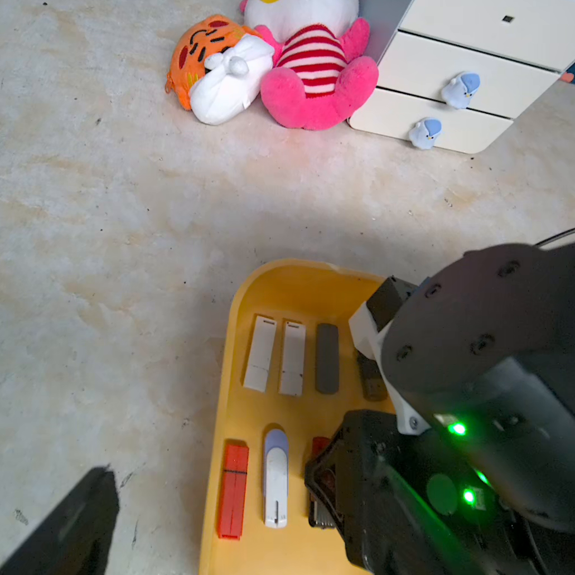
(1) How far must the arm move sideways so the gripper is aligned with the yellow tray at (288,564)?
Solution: right: 27 mm
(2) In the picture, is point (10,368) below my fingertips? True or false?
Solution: false
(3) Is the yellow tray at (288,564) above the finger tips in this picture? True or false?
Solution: false
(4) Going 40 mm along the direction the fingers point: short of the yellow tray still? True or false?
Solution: true
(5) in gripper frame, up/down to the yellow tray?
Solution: down: 198 mm
